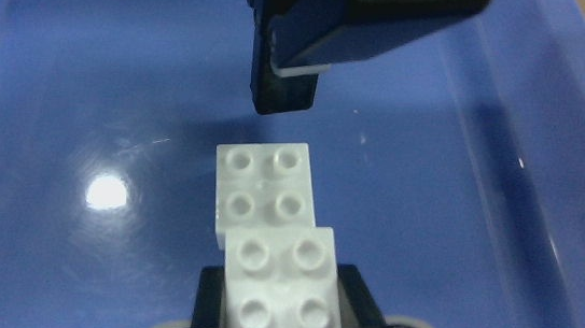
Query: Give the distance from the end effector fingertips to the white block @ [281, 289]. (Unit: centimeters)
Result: 1.8 centimeters, roughly.
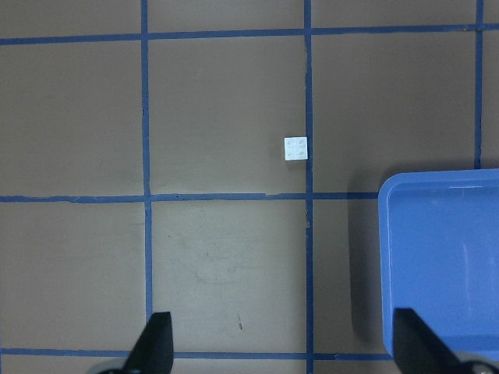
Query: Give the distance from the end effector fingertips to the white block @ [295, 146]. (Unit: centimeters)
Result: 37.1 centimeters, roughly.
